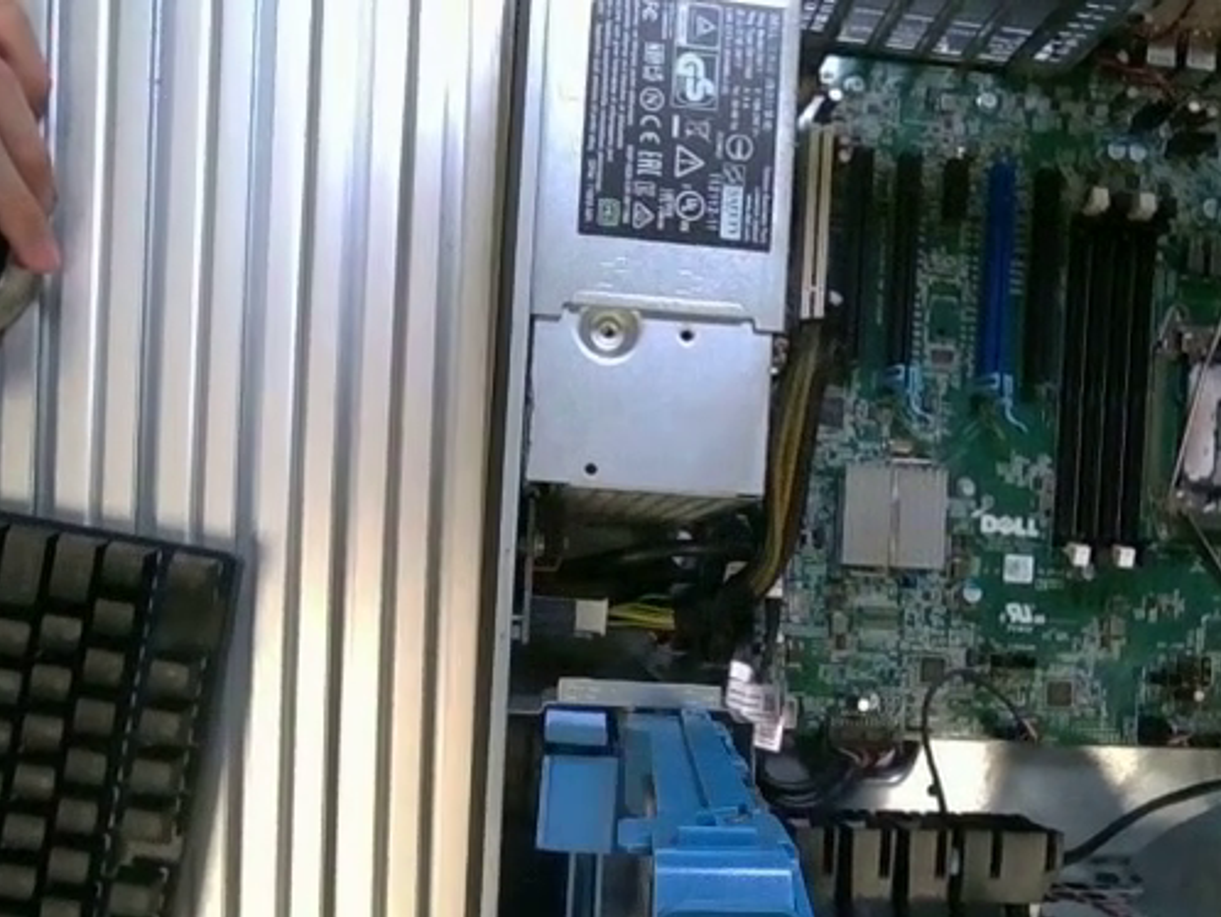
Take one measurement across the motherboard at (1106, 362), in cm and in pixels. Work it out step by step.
True span ≈ 28.7 cm
Edges: (1098, 741), (1113, 70)
Apparent span = sqrt((1113 - 1098)^2 + (741 - 70)^2) = 671 px
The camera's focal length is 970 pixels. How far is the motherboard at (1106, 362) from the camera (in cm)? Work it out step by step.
Distance from the camera = focal length * true span / apparent span = 970 * 28.7 / 671 = 41.5 cm
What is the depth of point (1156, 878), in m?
0.377
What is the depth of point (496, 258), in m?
0.406
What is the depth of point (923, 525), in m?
0.395
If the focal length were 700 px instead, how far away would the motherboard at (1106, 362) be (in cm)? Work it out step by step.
Distance from the camera = focal length * true span / apparent span = 700 * 28.7 / 671 = 29.9 cm
